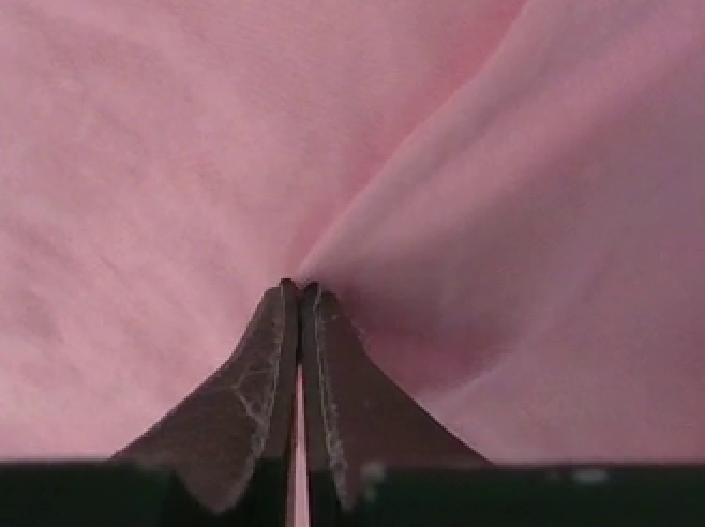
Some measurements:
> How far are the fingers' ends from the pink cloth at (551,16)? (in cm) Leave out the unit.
6.5
